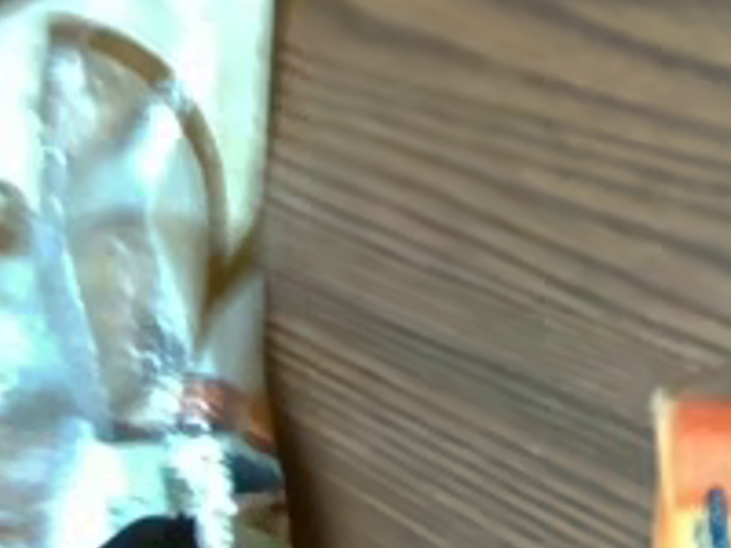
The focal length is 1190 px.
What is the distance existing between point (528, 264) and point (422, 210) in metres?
0.030

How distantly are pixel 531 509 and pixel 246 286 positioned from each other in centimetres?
8.9

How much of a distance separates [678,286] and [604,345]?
20 mm

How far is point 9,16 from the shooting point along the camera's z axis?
0.975ft

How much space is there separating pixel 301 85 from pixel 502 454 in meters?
0.094

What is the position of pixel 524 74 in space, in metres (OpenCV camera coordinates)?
(0.031, -0.038, 0.223)

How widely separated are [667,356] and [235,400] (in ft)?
0.348

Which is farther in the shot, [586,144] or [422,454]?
[422,454]

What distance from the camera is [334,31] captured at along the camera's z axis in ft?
0.855

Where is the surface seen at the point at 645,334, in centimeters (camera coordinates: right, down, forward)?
(5.0, 1.1, 20.9)

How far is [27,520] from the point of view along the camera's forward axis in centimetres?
31.3

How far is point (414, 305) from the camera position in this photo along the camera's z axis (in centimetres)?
25.1

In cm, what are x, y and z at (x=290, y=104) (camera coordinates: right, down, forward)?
(-1.6, -3.9, 27.3)

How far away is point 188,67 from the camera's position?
0.270m

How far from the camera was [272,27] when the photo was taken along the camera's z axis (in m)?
0.275

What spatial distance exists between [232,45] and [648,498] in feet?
0.440

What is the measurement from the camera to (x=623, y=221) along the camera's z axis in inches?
8.26

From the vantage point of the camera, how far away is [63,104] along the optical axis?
279 mm

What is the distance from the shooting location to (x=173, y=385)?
27.4 cm
